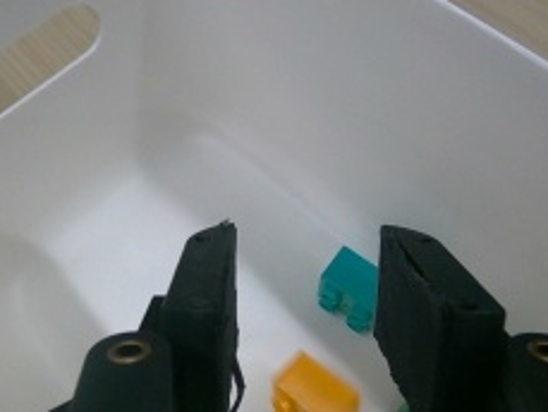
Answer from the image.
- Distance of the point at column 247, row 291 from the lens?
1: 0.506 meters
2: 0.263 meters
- 2: 0.263 meters
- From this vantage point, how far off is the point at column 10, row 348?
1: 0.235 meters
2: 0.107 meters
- 1: 0.235 meters
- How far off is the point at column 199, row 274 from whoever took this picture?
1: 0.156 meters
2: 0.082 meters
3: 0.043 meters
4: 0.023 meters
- 2: 0.082 meters
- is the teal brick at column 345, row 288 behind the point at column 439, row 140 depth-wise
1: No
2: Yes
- 2: Yes
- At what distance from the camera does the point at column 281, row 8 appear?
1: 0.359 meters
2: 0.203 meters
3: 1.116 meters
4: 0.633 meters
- 2: 0.203 meters
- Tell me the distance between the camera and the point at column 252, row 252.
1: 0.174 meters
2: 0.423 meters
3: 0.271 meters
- 3: 0.271 meters
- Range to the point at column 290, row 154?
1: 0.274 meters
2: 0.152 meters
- 1: 0.274 meters
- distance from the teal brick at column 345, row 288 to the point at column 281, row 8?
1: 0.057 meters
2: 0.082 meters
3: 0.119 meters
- 3: 0.119 meters
